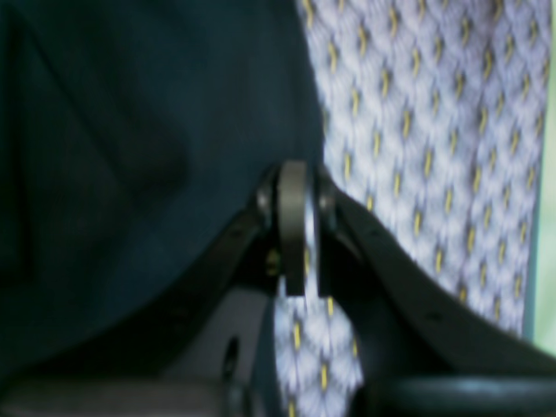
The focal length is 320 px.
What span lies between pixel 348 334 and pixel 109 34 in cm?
19.7

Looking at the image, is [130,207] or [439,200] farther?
[439,200]

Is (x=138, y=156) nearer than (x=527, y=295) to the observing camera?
Yes

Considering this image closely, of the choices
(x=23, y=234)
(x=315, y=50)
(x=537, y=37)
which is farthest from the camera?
(x=537, y=37)

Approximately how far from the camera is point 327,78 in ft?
0.606

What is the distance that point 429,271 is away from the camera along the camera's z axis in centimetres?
20.2

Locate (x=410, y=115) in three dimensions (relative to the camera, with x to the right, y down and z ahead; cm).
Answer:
(8.8, -6.1, 20.3)

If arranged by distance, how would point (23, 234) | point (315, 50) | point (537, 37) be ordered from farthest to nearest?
point (537, 37) → point (315, 50) → point (23, 234)

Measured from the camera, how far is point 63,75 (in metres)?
0.145

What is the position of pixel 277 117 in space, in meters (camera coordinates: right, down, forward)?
(0.000, -0.050, 0.176)

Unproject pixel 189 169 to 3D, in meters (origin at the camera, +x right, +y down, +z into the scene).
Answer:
(-0.043, -0.019, 0.161)

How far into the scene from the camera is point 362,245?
0.251 feet

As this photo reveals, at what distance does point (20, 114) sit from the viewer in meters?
0.140

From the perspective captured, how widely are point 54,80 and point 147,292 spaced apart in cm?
10.0

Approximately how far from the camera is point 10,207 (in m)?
0.138

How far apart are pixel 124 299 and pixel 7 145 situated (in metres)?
0.079

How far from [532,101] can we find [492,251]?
133 mm

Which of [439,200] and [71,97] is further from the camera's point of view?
[439,200]

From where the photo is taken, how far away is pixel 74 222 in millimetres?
145

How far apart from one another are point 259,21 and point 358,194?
0.363ft

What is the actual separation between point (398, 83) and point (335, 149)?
66mm

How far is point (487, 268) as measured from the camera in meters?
0.219

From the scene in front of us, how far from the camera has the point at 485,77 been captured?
224 mm
